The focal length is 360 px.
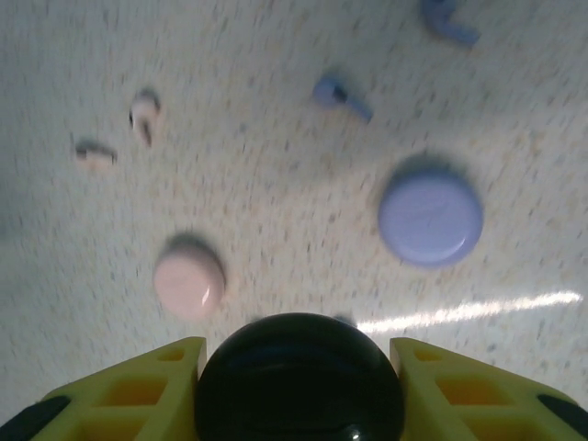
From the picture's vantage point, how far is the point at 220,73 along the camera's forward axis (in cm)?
20.9

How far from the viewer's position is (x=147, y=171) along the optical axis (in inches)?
9.46

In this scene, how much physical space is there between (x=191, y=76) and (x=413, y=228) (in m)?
0.16

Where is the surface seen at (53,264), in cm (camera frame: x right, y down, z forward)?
(-19.6, 3.2, 28.9)

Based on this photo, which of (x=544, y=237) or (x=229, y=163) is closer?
(x=544, y=237)

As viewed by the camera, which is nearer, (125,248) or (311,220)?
(311,220)

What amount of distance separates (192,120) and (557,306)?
0.738 ft

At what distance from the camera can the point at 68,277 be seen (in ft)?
0.94

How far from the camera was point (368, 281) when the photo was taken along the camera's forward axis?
0.677 feet

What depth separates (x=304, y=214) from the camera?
21.1 cm

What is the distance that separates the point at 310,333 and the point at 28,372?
1.233 feet

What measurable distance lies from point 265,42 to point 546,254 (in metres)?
0.18

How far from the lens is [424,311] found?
0.20 m

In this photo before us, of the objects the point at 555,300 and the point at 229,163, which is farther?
the point at 229,163

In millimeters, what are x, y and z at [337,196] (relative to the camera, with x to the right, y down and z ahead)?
(24, -16, 202)

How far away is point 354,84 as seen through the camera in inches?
7.35

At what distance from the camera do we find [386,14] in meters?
0.17
